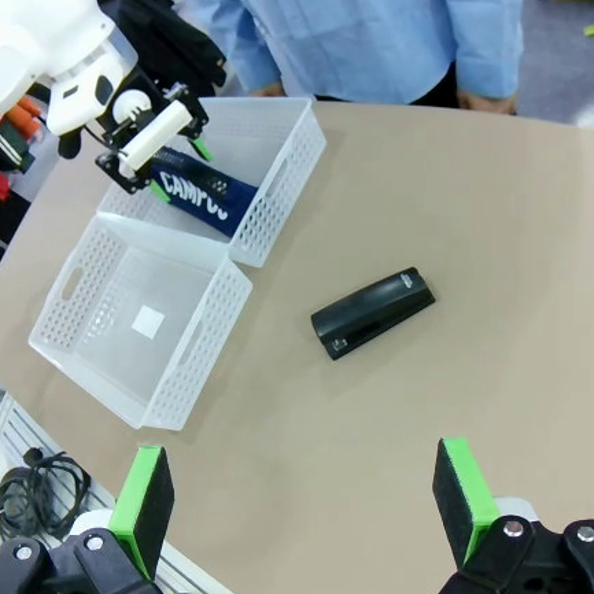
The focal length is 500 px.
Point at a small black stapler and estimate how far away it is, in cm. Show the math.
Position in the image: (357, 317)
Opposite edges: (319, 339), (424, 282)
Size in pixels = sqrt((424 - 319)^2 + (339 - 282)^2) = 119 px
True size ≈ 11.1 cm
Distance from the camera = focal length * true size / size in pixels = 500 * 11.1 / 119 = 46.6 cm
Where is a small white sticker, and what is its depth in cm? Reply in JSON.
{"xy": [150, 320], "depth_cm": 64.6}
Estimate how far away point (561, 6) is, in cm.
162.8
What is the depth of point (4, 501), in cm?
81.0
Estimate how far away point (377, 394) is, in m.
0.47
